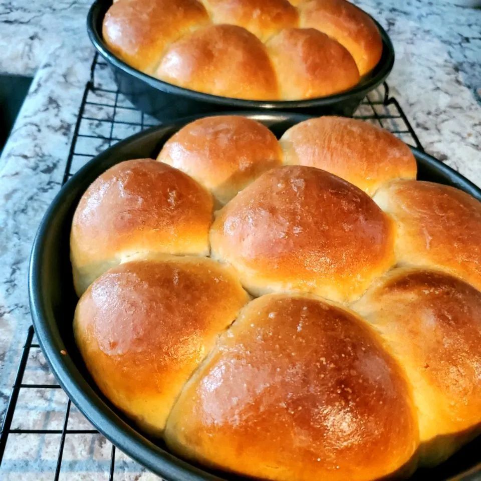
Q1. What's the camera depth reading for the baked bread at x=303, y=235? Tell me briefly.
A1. Estimated at 32.1 cm.

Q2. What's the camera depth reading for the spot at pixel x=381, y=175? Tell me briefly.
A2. Estimated at 38.6 cm.

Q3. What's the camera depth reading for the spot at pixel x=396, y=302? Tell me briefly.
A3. Estimated at 31.6 cm.

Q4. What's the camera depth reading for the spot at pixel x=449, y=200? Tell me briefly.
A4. Estimated at 36.1 cm.

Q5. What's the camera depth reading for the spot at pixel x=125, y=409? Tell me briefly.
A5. Estimated at 30.5 cm.

